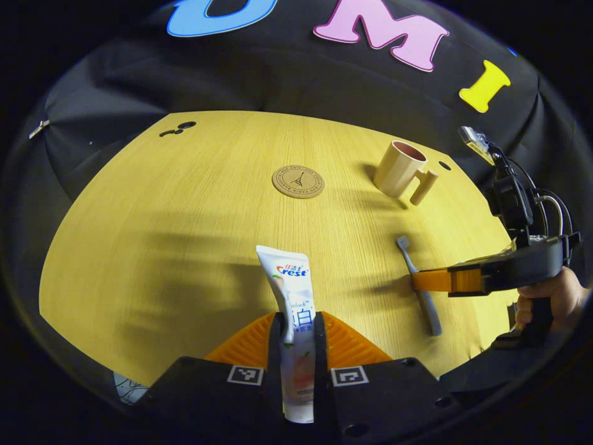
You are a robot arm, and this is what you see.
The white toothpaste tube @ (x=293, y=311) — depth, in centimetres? 12.2 centimetres
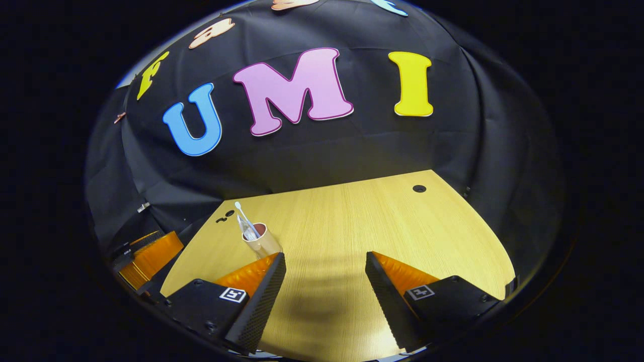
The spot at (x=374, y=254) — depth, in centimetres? 13.2 centimetres
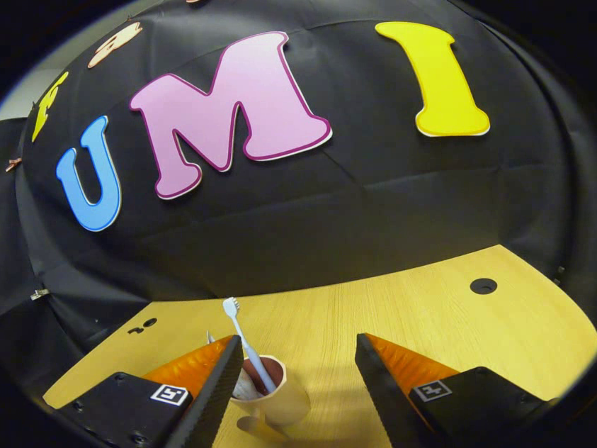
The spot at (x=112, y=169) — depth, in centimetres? 37.6 centimetres
